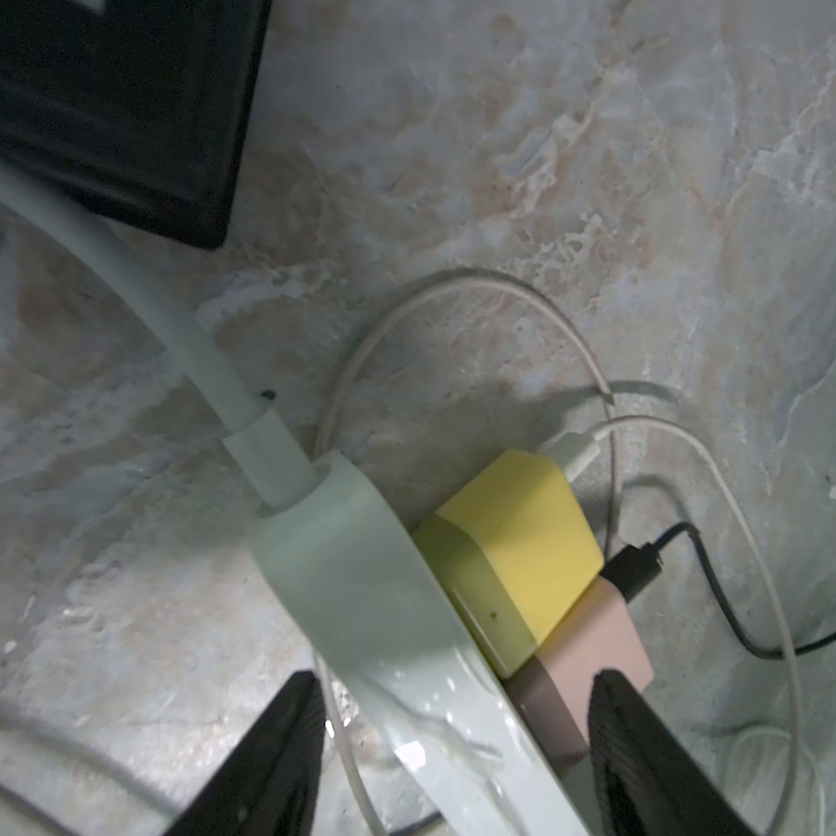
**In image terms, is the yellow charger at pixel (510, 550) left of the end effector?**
no

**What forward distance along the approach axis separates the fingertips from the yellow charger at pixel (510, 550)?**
3.4 centimetres

